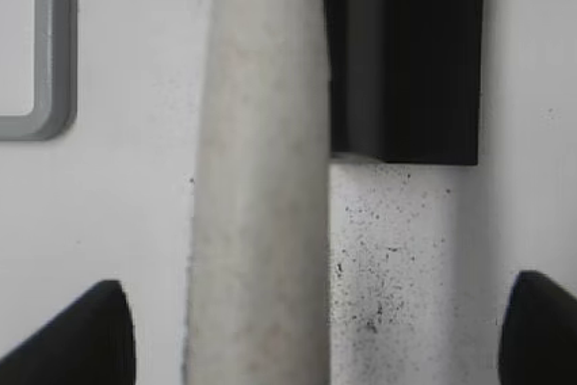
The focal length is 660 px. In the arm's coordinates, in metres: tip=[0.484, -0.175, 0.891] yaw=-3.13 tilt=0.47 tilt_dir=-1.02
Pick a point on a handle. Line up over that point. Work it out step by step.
Handle: at (259, 229)
Where the gripper would land: (319, 331)
Offset right in the image ≈ 0.002 m
Offset up in the image ≈ 0.022 m
Image right, in the arm's axes = (cos(yaw), sin(yaw)) = (cos(-3.13), sin(-3.13)) = (-1.000, -0.012)
Image up, in the arm's axes = (-sin(yaw), cos(yaw)) = (0.012, -1.000)
Move = offset right × image right + offset up × image up = 0.002 × (-1.000, -0.012) + 0.022 × (0.012, -1.000) = (-0.002, -0.022) m
Target = tip + move = (0.484, -0.175) + (-0.002, -0.022) = (0.482, -0.197) m
Length of the move = √((-0.002)² + (-0.022)²) = 0.022 m
Lined up to begin with (within 0.02 m)? 0.022 ≥ 0.02, so no
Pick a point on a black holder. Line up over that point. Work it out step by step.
Black holder: at (407, 27)
Where the gripper would land: (319, 331)
Offset right in the image ≈ 0.006 m
Offset up in the image ≈ 0.075 m
Image right, in the arm's axes = (cos(yaw), sin(yaw)) = (cos(-3.13), sin(-3.13)) = (-1.000, -0.012)
Image up, in the arm's axes = (-sin(yaw), cos(yaw)) = (0.012, -1.000)
Move = offset right × image right + offset up × image up = 0.006 × (-1.000, -0.012) + 0.075 × (0.012, -1.000) = (-0.005, -0.075) m
Target = tip + move = (0.484, -0.175) + (-0.005, -0.075) = (0.479, -0.250) m
Length of the move = √((-0.005)² + (-0.075)²) = 0.075 m
Lined up to begin with (within 0.02 m)? 0.075 ≥ 0.02, so no
